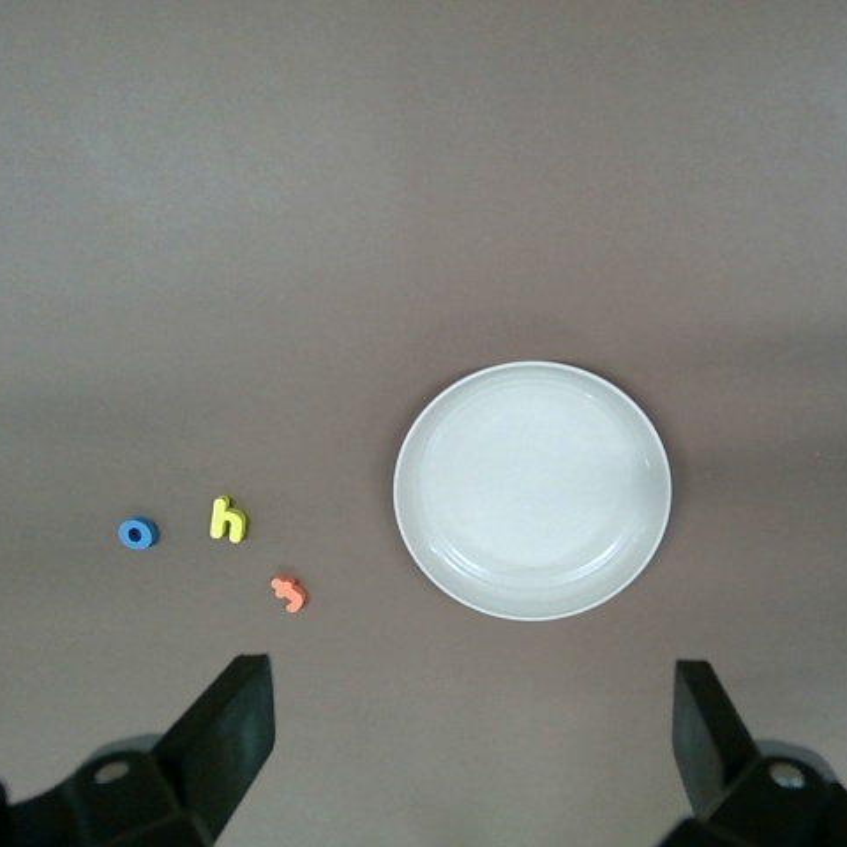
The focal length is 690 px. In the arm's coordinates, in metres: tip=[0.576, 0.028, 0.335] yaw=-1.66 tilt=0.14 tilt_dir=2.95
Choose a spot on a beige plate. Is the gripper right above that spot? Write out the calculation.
Beige plate: at (532, 489)
Where the gripper would land: (511, 393)
Gap right in the picture: about 0.015 m
Gap up in the picture: about -0.073 m
Picture right, in the arm's axes = (cos(yaw), sin(yaw)) = (cos(-1.66), sin(-1.66)) = (-0.089, -0.996)
Picture up, in the arm's axes = (-sin(yaw), cos(yaw)) = (0.996, -0.089)
Move = gap right * picture right + gap up * picture up = 0.015 * (-0.089, -0.996) + (-0.073) * (0.996, -0.089) = (-0.074, -0.008) m
New position = tip + move = (0.576, 0.028) + (-0.074, -0.008) = (0.502, 0.020) m
Length of the move = sqrt((-0.074)^2 + (-0.008)^2) = 0.074 m
Lined up (within 0.02 m)? 0.074 >= 0.02, so no
